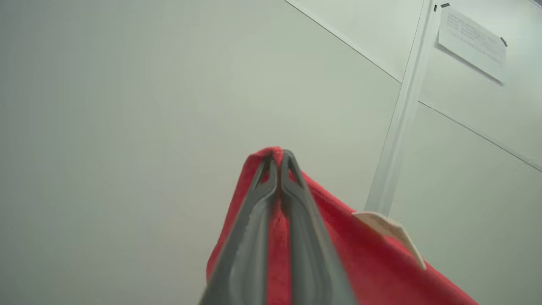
Depth comparison of the surface at x=210, y=29 and the surface at x=128, y=165: the farther is the surface at x=210, y=29.
By my estimate, the surface at x=352, y=44 is 21 inches from the camera.
A straight line from the surface at x=207, y=188 to the surface at x=480, y=73 would be 35 inches long.
In this photo, of the surface at x=480, y=73 and the surface at x=207, y=188, the one closer to the camera is the surface at x=207, y=188.
The distance from the camera to the surface at x=458, y=265 is 23 inches.
